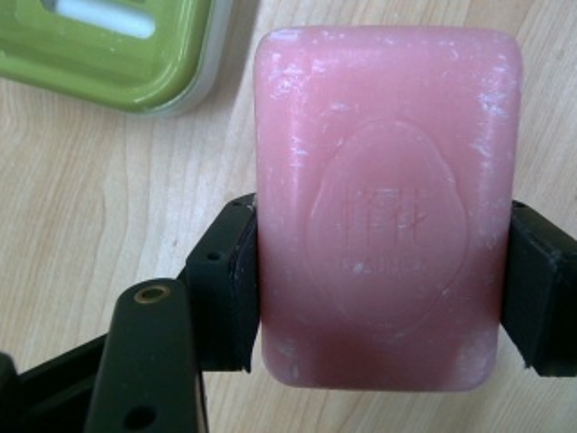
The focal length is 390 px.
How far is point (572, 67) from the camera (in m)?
0.16
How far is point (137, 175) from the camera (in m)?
0.17
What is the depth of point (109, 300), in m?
0.18
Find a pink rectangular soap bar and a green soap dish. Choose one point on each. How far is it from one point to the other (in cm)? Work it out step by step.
Pink rectangular soap bar: pixel (388, 101), depth ≈ 6.7 cm
Green soap dish: pixel (121, 53), depth ≈ 14.8 cm
Offset in the image plane ≈ 10.0 cm
Depth offset = 14.8 - 6.7 = 8.1 cm
Straight-line distance = √(offset in the image plane² + depth offset²) = √(10.0² + 8.1²) = 12.9 cm
